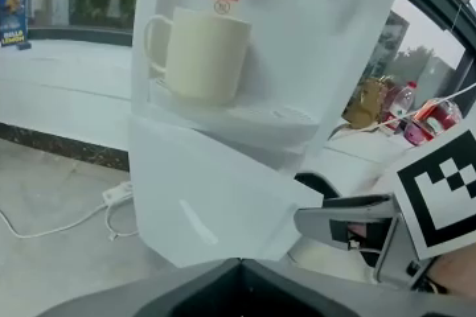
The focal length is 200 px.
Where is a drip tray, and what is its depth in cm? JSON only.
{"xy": [277, 114], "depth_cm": 25.7}
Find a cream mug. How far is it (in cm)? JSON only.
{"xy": [204, 54], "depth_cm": 17.6}
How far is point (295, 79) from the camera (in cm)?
26.6
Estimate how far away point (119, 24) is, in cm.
68.0
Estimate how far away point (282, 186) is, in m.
0.24
